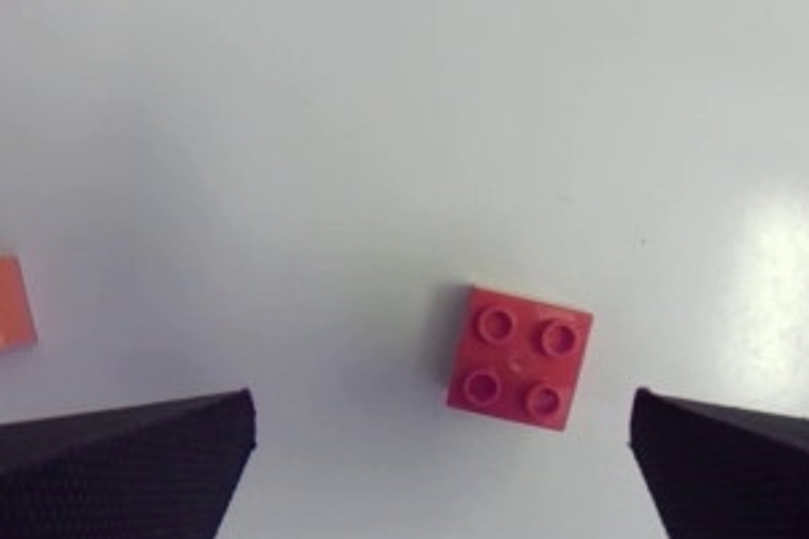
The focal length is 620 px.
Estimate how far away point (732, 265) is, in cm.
16.8
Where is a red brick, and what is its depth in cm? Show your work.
Position in the image: (519, 357)
Edge pixels: (458, 346), (579, 373)
Size in the image = √((579 − 458)² + (373 − 346)²) = 124 px
Real size ≈ 3.2 cm
Depth = focal length × real size / size in the image = 620 × 3.2 / 124 = 16.0 cm
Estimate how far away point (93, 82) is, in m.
0.181
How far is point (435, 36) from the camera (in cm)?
17.4
